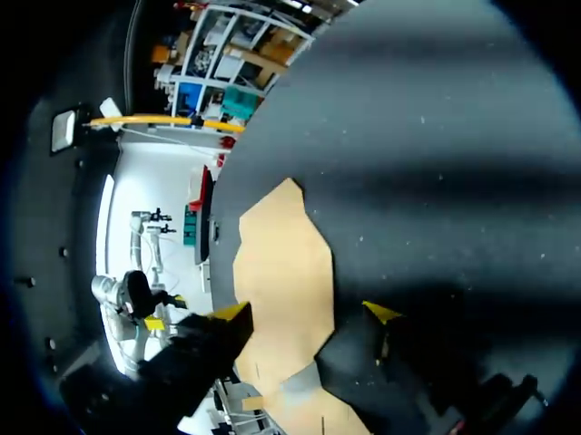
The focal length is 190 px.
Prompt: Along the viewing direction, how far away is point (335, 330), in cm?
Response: Roughly 13.7 cm

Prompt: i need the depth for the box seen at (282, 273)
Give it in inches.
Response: Roughly 8.0 in

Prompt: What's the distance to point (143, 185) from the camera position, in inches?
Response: Roughly 90.8 in

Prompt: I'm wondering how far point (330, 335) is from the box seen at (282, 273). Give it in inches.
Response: Roughly 3.5 in

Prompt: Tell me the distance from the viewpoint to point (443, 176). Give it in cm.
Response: Roughly 7.7 cm

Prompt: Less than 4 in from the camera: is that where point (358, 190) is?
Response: No

